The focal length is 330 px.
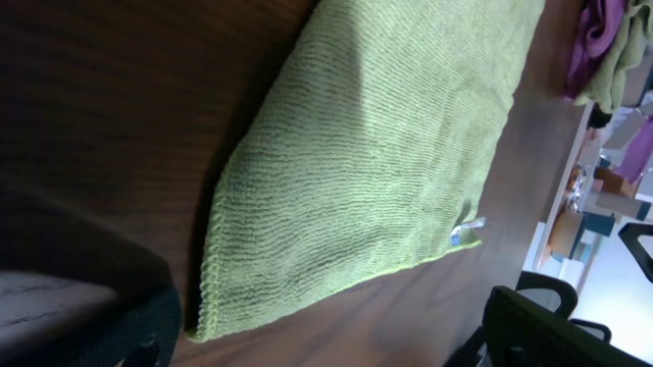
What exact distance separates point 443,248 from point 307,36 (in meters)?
0.209

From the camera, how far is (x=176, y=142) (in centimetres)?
8.8

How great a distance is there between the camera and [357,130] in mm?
144

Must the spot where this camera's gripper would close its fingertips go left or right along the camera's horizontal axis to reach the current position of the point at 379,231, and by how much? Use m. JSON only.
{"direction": "right", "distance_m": 0.028}

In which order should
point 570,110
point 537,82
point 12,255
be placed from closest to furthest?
point 12,255
point 537,82
point 570,110

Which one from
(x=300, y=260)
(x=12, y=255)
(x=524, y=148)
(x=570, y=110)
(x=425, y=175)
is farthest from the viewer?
(x=570, y=110)

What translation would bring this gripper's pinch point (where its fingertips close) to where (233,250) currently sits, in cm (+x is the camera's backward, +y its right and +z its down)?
(-0.5, -2.8, -1.4)

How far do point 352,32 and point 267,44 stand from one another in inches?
1.52

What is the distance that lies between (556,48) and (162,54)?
0.509m

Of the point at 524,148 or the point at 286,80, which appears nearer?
the point at 286,80

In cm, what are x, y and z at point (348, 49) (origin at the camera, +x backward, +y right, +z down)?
(-12.4, 0.7, -5.1)

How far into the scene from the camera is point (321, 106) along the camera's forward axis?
11.9 cm

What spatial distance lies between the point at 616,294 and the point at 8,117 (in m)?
3.526

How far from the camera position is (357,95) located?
0.446ft

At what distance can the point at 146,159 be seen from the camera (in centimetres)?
8.4

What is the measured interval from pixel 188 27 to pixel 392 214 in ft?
0.464

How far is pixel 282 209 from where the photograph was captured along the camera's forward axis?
0.113 meters

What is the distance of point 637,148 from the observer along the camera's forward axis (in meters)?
1.390

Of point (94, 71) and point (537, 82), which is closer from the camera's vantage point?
point (94, 71)

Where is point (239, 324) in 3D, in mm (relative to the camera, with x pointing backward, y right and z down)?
(-107, -29, 46)

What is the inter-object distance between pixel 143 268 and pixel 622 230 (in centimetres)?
39.7

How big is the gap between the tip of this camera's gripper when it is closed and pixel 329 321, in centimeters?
9.6

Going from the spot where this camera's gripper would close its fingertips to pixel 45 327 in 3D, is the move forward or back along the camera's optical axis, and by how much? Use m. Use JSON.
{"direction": "back", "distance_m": 0.018}

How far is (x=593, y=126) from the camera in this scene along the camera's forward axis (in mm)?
1141

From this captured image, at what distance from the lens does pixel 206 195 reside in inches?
3.94

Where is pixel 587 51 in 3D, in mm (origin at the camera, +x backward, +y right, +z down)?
(-504, 397, -204)

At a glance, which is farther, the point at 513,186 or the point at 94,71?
the point at 513,186
